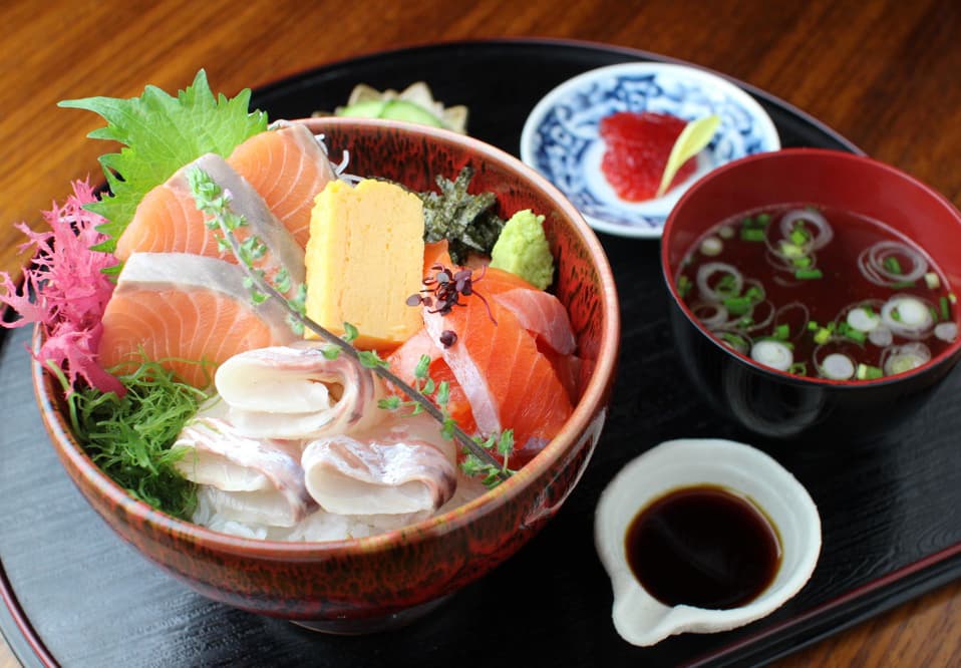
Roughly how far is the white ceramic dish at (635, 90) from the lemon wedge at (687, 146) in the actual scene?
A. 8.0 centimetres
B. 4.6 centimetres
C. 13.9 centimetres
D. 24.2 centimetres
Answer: B
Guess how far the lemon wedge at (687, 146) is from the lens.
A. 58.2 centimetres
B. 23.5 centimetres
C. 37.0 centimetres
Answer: A
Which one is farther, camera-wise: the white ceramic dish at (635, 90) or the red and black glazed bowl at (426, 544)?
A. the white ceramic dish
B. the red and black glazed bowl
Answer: A
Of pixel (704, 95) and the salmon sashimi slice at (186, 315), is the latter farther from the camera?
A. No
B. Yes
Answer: A
